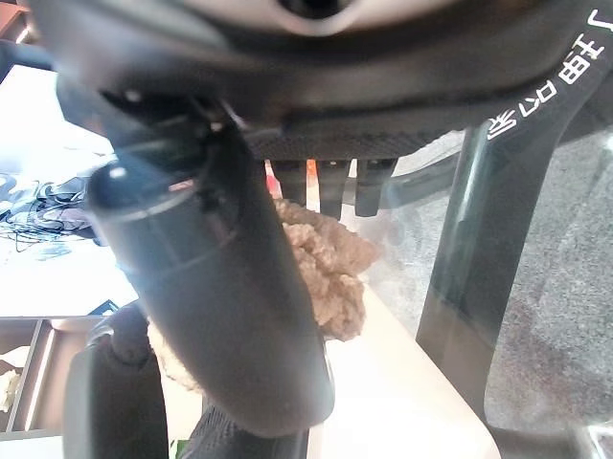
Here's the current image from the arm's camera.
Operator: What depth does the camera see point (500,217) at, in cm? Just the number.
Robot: 26.3
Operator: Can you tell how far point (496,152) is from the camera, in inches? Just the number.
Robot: 9.7
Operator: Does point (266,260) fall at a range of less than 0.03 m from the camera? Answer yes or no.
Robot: No
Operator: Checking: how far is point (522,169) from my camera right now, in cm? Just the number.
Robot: 23.6
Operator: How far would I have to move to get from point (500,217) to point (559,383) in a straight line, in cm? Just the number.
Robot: 42.3
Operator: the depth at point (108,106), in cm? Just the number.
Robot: 4.9
